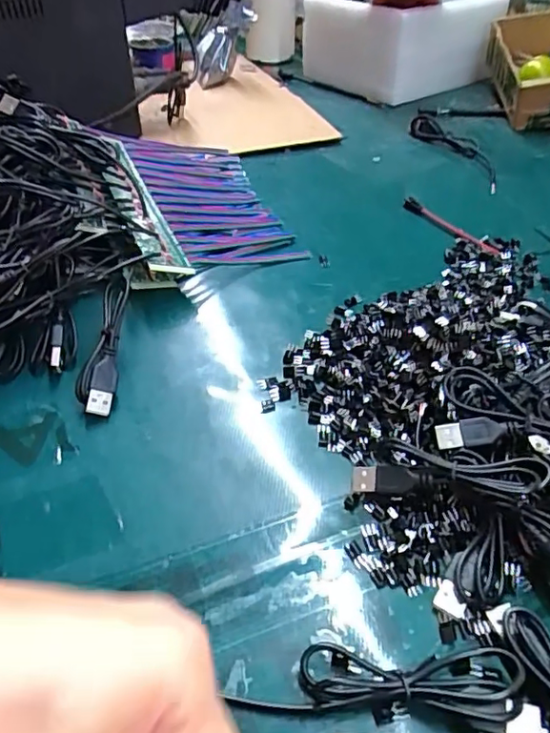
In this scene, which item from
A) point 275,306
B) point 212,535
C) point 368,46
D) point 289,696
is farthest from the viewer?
point 368,46

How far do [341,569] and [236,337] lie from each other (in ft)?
0.525

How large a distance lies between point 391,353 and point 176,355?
0.425 feet

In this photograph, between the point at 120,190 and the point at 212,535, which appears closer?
the point at 212,535

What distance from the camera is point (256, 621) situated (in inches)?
9.28

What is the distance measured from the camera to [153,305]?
0.382 meters

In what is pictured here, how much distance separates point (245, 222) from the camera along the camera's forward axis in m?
0.445

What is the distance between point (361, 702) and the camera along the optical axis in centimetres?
21.0

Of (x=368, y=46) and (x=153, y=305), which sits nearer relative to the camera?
(x=153, y=305)

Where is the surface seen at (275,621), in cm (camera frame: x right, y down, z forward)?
(0.0, 10.5, 23.5)

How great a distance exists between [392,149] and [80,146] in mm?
326

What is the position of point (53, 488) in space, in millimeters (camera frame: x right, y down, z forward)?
(-108, 59, 278)

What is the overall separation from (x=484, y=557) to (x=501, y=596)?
1.7cm

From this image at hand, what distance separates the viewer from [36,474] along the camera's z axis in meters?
0.284

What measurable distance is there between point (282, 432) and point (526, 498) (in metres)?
0.123

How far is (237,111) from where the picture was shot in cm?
61.7

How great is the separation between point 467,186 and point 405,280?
183 mm

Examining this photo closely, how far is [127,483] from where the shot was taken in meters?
0.281

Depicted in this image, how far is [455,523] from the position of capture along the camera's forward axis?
0.258 m

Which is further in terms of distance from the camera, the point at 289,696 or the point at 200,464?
the point at 200,464

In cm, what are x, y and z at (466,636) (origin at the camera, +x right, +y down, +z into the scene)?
(7.7, 10.9, 22.9)

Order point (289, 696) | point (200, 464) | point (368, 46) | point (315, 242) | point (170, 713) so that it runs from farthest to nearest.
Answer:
1. point (368, 46)
2. point (315, 242)
3. point (200, 464)
4. point (289, 696)
5. point (170, 713)

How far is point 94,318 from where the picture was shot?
372mm
